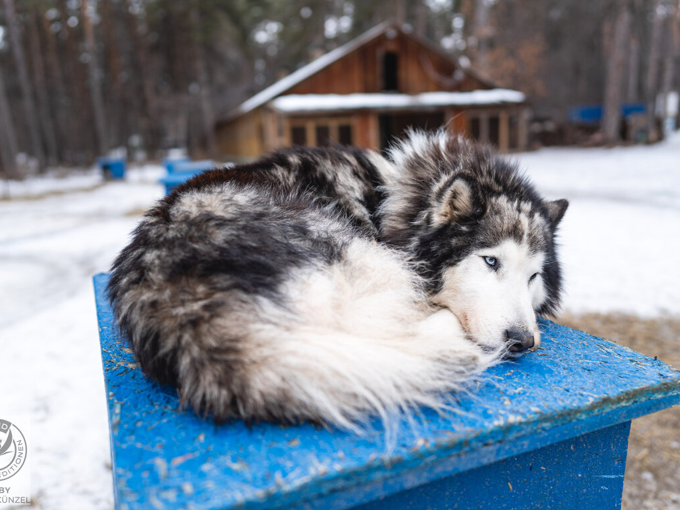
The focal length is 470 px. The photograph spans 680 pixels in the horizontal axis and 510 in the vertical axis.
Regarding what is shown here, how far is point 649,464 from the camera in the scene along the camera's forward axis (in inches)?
90.2

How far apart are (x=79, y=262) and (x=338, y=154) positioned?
5067mm

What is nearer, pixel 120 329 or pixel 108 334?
pixel 120 329

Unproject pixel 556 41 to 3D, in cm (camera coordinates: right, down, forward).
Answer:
(1552, -1528, 3364)

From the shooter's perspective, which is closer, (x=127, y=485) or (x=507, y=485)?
(x=127, y=485)

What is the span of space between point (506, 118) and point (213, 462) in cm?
2062

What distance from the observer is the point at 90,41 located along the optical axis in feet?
60.7

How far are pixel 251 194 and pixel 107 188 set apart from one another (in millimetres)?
15771

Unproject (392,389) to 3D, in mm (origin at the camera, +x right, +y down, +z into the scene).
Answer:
(125, 319, 1126)

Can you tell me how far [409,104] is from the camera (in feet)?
56.6

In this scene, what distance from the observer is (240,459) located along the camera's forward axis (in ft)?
3.27

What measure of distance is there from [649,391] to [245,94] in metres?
34.8

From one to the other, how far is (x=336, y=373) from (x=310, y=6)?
2996 cm

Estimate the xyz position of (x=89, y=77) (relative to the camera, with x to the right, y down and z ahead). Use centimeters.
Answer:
(-1158, -821, 2215)

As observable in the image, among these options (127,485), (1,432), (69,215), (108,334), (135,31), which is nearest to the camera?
(127,485)

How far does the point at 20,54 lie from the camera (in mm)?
19770

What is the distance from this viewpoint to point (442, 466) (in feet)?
3.46

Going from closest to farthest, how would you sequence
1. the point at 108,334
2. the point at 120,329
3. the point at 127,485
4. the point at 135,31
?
the point at 127,485 → the point at 120,329 → the point at 108,334 → the point at 135,31

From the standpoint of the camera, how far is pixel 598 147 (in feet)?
66.1

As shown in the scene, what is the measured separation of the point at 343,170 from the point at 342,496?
4.99ft

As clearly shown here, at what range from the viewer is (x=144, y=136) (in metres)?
28.5

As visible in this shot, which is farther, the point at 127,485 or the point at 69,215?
the point at 69,215

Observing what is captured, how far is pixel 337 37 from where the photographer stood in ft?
96.2
